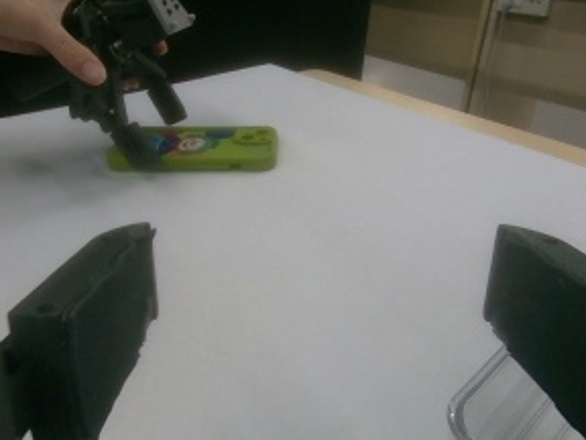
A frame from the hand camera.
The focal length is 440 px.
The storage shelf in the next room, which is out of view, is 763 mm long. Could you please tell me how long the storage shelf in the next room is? The storage shelf in the next room is 763 mm long.
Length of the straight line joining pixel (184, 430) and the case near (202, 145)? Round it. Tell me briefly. The distance from pixel (184, 430) to the case near (202, 145) is 27 centimetres.
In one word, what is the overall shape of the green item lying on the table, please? Rectangular
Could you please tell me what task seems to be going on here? Handling phone cases with grippers
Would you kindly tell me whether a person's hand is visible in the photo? Yes, at the upper left.
